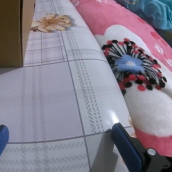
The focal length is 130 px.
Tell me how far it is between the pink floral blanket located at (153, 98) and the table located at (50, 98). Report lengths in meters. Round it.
0.13 m
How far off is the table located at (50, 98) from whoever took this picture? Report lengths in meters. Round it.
0.13 m
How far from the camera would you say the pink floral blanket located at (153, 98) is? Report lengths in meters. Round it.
0.15 m
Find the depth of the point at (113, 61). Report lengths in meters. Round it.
0.20 m
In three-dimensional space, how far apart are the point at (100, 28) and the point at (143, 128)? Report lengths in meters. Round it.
0.20 m
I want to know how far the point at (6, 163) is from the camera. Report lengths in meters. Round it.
0.08 m
